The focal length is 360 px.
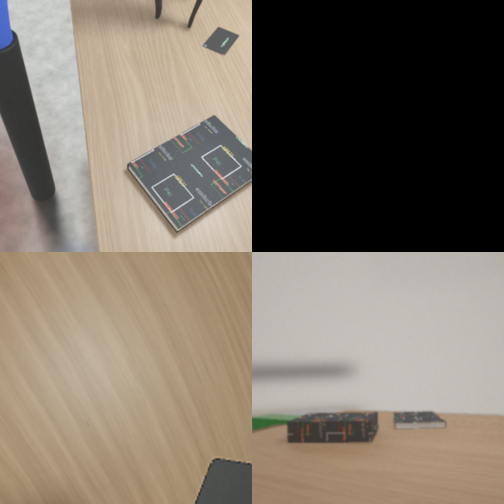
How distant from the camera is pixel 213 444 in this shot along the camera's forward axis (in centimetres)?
16.0

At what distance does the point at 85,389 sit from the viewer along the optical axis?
0.137m

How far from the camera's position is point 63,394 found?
135 mm

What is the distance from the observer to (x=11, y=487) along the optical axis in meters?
0.135

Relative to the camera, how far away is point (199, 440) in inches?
6.20

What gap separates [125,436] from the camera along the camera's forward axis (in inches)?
5.74

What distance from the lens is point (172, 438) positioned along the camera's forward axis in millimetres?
153

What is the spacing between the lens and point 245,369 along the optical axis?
0.159 m

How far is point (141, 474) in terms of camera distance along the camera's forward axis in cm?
15.1
